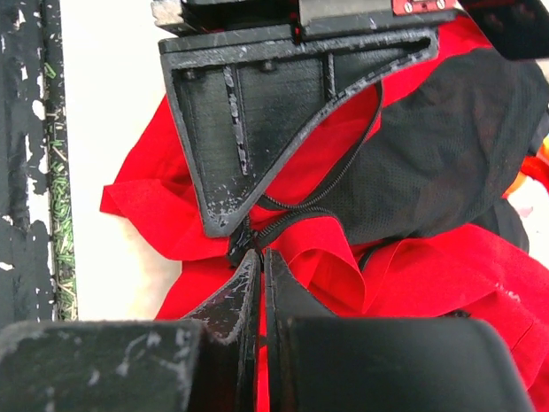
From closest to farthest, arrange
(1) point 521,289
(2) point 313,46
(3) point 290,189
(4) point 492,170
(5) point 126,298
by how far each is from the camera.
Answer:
(2) point 313,46 < (3) point 290,189 < (5) point 126,298 < (4) point 492,170 < (1) point 521,289

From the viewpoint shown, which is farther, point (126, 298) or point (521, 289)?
point (521, 289)

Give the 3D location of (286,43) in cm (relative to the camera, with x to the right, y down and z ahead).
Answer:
(0.4, -5.7, 12.1)

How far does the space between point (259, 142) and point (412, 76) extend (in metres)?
0.228

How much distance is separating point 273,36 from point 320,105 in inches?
1.24

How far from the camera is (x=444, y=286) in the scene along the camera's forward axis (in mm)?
247

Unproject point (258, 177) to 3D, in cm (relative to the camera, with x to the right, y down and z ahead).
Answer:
(-0.7, -1.2, 15.1)

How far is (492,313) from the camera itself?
258 mm

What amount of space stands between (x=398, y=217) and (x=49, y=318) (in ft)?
0.777

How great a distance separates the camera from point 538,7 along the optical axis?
0.398 ft

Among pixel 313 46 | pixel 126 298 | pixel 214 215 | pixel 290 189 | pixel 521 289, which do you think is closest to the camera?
pixel 313 46

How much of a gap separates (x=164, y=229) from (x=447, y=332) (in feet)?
0.566

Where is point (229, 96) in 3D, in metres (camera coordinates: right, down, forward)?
(-0.017, -0.042, 0.133)

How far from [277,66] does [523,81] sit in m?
0.284

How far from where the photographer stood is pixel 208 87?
0.135 meters

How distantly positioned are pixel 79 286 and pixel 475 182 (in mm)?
302

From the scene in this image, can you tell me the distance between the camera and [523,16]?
13.0cm

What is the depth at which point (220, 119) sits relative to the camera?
14.0cm

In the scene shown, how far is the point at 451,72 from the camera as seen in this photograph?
305 mm

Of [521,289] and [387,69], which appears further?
[521,289]

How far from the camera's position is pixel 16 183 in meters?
0.200

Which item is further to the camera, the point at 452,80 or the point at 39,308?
the point at 452,80

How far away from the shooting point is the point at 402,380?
3.0 centimetres
